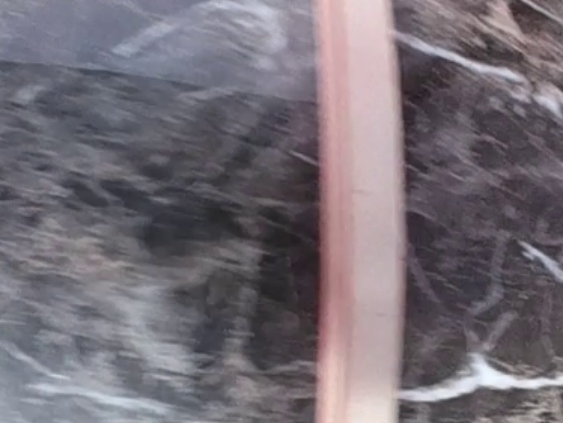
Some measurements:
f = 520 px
range to point column 410, row 89 (centimetres) = 17
point column 0, row 73 / point column 345, row 47 distance (centimetres) = 12
direct distance point column 518, row 197–point column 447, row 366 (centimetres) = 6
measured depth of point column 232, row 247 (centimetres) = 16
real distance point column 410, row 89 to point column 232, row 247 (centimetres) = 8
distance camera to point column 518, row 197 (centimetres) = 17
point column 402, row 134 distance from lens (centimetres) = 17
